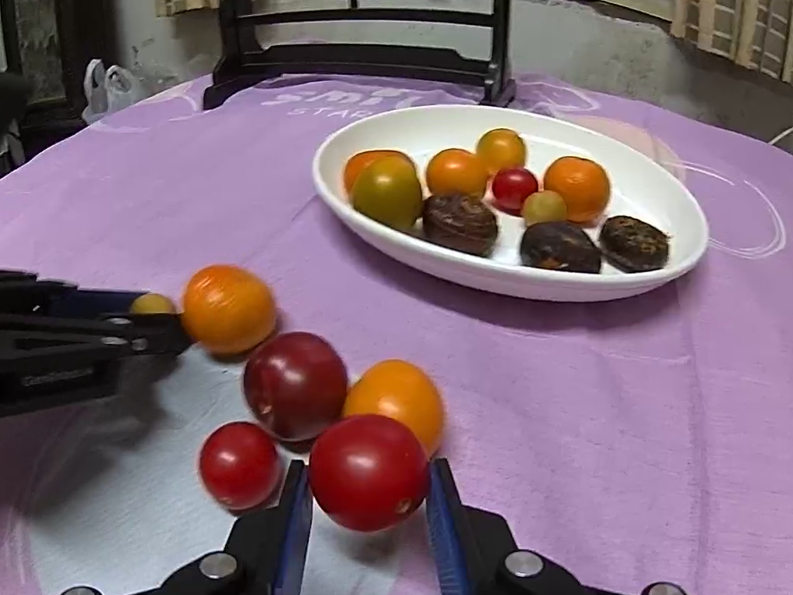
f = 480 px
After a horizontal flip of the picture, which one should I tell a viewer is the leftmost, the red tomato near (368, 465) or the orange fruit near (229, 306)?
the red tomato
If the image were wrongly displayed as its mirror image, which way would one look from the red tomato near (368, 465) to find the orange fruit near (229, 306), right or left?
right
